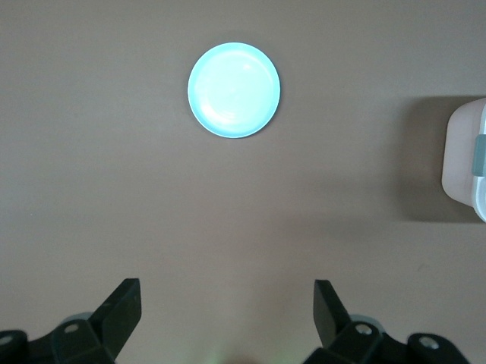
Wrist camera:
I'd like to know the distance between the white lidded box at 465,152 and the light blue plate at 233,90. (Unit: centimeters) Round it. -> 44 centimetres
Do you know how wide the light blue plate at 233,90 is? (Unit: centimeters) Round it. -> 19 centimetres
